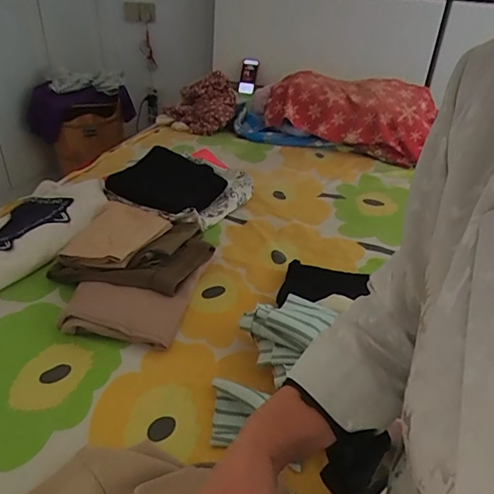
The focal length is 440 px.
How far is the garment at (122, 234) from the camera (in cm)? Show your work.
Endpoints: (58, 259), (171, 224)
Physical span ≈ 26.0 cm
Span in the image = √((171 − 58)² + (259 − 224)²) = 118 px
Distance = focal length × physical span ÷ span in the image = 440 × 26.0 ÷ 118 = 96.9 cm
